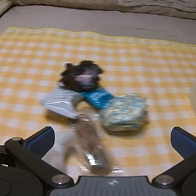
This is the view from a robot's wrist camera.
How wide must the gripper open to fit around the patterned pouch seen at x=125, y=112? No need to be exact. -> roughly 9 centimeters
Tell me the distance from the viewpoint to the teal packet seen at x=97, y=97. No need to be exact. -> roughly 35 centimeters
